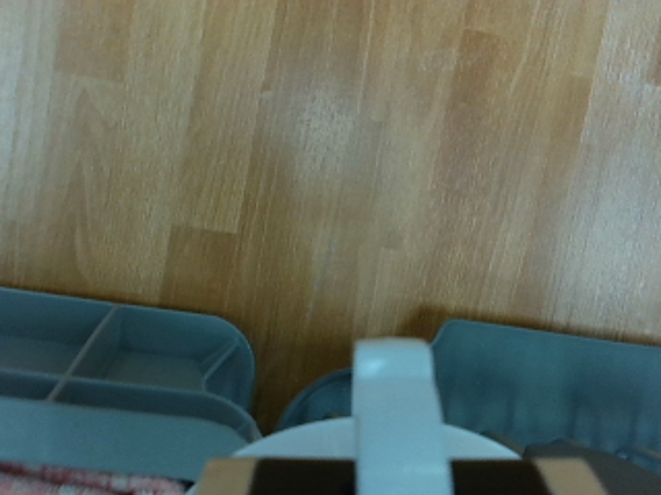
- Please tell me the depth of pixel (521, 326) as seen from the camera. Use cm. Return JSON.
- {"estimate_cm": 29.9}
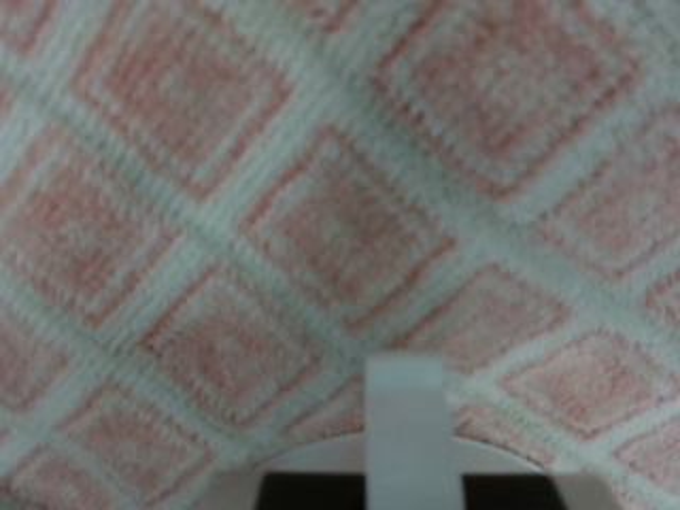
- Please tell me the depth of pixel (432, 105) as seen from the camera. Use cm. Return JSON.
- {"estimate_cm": 6.1}
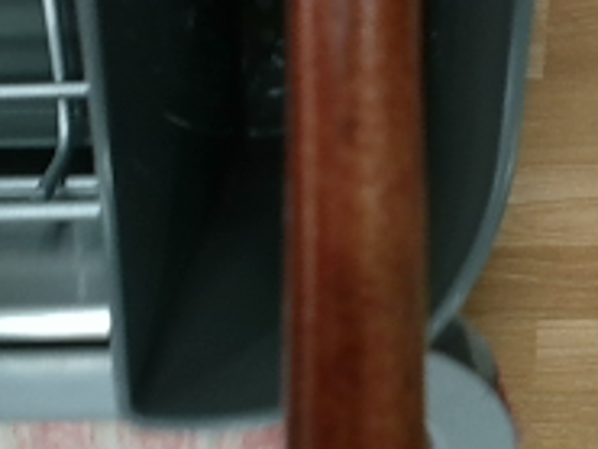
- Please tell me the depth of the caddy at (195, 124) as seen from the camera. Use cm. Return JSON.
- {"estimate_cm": 18.2}
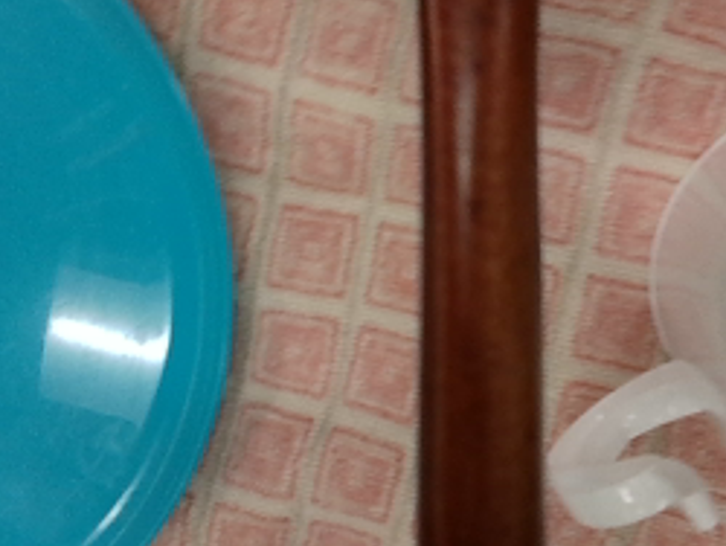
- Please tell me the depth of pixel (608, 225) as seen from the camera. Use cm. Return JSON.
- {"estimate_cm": 17.7}
